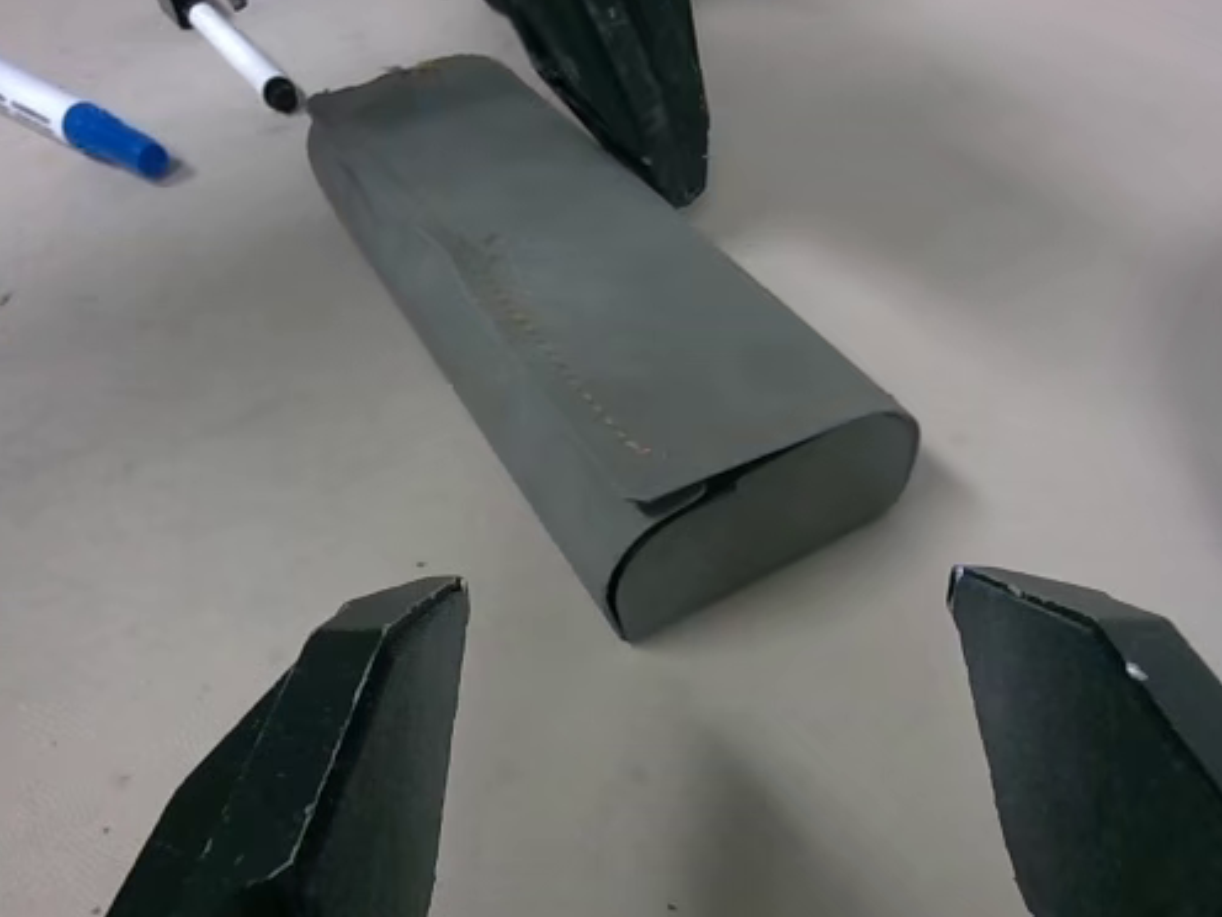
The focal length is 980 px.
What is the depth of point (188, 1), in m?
0.33
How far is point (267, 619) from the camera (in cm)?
17.0
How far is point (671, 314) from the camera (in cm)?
17.1
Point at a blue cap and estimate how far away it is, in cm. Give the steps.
Pixel: (102, 134)
Edge pixels: (64, 116), (168, 167)
Size in pixels = sqrt((168 - 64)^2 + (167 - 116)^2) = 116 px
True size: about 3.2 cm
Depth = focal length * true size / size in pixels = 980 * 3.2 / 116 = 27.0 cm
